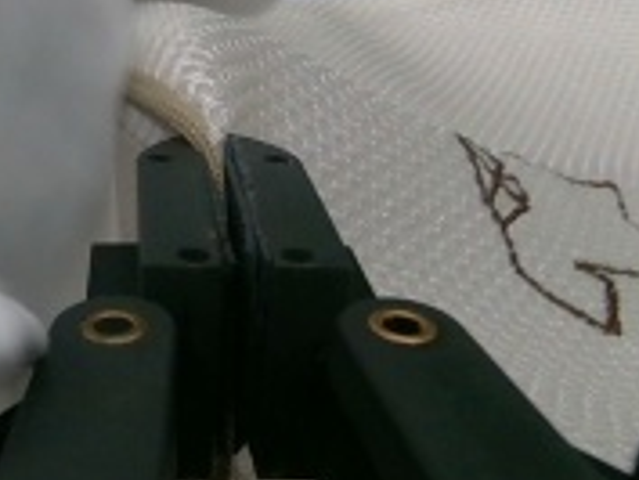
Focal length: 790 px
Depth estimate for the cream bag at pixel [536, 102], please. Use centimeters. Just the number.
27.4
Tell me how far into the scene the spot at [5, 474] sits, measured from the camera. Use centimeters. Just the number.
5.3
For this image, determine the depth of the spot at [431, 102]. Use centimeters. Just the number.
27.1
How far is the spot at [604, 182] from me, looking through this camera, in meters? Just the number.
0.252
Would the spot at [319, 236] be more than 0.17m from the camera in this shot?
No
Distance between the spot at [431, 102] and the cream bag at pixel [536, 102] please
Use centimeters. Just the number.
3.3
